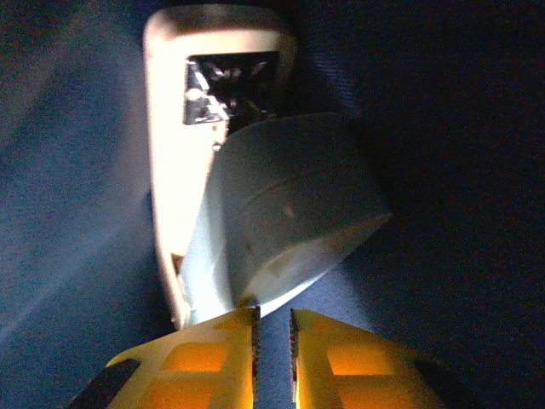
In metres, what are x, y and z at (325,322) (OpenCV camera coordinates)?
(0.013, 0.028, 0.081)

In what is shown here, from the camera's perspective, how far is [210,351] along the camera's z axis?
71 millimetres

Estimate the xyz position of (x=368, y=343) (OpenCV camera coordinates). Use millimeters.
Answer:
(21, 30, 71)

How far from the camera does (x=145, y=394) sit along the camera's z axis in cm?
5.5

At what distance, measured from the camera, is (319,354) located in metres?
0.066

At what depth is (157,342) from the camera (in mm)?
70

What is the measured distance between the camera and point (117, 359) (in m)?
0.064

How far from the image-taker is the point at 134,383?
2.23 inches

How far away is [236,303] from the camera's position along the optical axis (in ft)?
0.302

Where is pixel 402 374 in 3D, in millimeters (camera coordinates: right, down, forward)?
(24, 30, 59)

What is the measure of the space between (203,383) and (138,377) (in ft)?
0.038

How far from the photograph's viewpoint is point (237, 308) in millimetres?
93

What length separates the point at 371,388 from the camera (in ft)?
0.190

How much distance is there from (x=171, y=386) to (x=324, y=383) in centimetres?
2.7

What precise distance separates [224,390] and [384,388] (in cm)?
2.8
